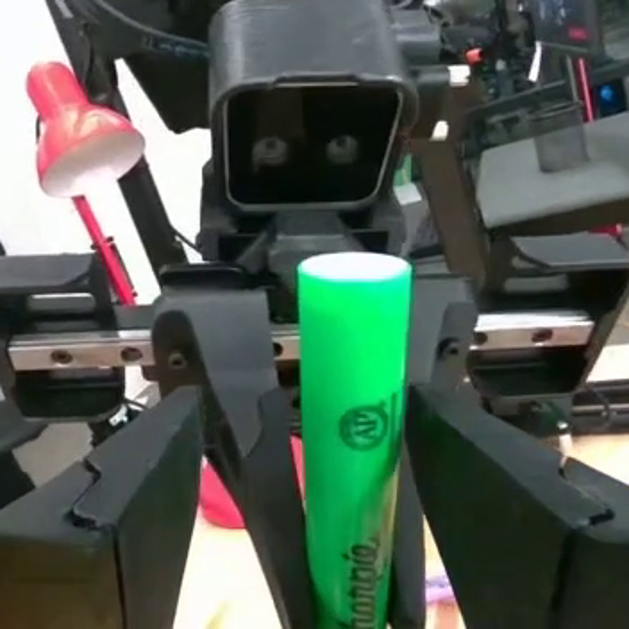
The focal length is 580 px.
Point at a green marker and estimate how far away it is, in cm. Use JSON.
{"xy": [354, 286], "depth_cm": 8.6}
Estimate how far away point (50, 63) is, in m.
0.648
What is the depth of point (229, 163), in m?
0.156
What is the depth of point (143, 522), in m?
0.068
